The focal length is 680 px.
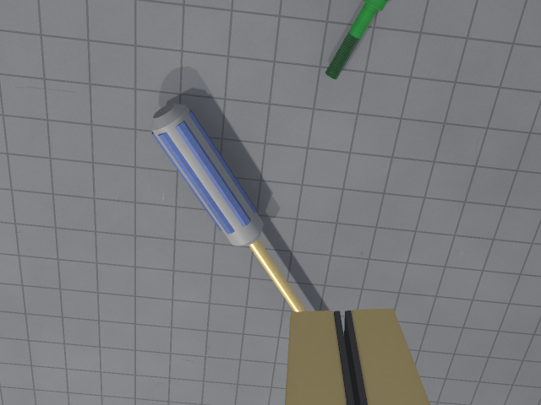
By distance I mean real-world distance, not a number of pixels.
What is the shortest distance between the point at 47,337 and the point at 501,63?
22.6 centimetres

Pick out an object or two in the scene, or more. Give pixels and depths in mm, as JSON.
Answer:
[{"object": "bolt", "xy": [354, 36], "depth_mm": 226}, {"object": "screwdriver", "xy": [215, 186], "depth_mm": 249}]

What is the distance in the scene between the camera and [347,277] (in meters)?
0.288

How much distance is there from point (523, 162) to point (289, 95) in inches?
3.68

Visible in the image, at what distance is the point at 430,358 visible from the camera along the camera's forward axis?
1.024ft

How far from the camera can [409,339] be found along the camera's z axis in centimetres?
30.6

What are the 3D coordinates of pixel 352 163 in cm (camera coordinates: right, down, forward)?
(3.1, -1.5, 25.9)

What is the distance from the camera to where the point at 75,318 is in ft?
1.000

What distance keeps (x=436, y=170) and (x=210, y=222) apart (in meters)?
0.092

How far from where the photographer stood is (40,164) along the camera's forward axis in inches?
10.36

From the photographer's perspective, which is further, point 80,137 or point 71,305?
point 71,305

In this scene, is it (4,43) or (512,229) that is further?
(512,229)

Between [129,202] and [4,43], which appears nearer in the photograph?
[4,43]

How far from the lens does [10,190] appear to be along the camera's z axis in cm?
27.0

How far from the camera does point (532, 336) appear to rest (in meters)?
0.303

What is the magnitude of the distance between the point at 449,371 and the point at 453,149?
0.387 ft

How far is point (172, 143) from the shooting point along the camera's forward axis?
0.239 meters

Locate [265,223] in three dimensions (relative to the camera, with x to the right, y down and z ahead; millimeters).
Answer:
(-2, 8, 275)
